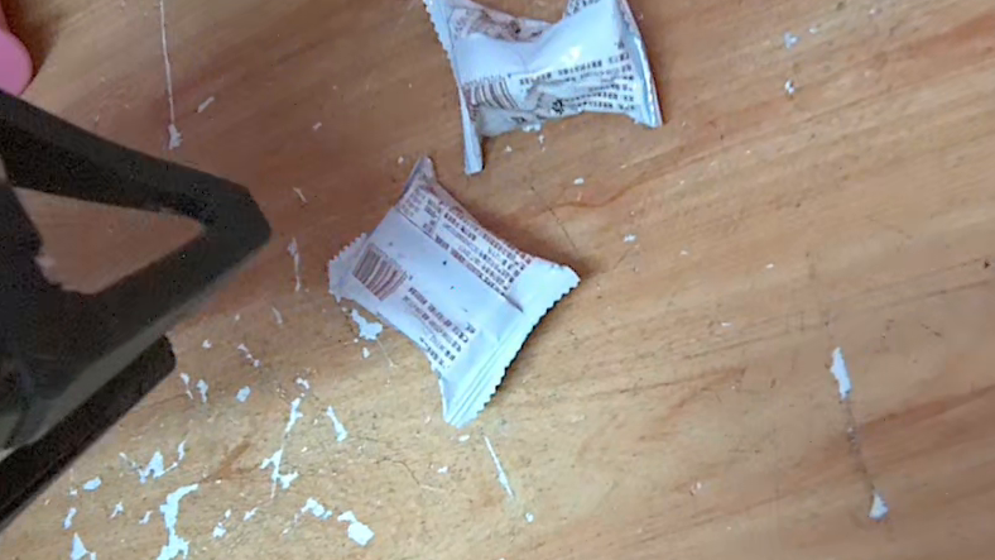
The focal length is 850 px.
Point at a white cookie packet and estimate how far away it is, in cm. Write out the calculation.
Pixel: (534, 70)
Edges: (454, 75), (638, 28)
Size in the image = √((638 − 454)² + (75 − 28)²) = 190 px
Real size ≈ 5.7 cm
Depth = focal length × real size / size in the image = 850 × 5.7 / 190 = 25.5 cm
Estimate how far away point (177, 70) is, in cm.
36.4
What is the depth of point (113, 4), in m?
0.396
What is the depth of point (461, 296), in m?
0.257
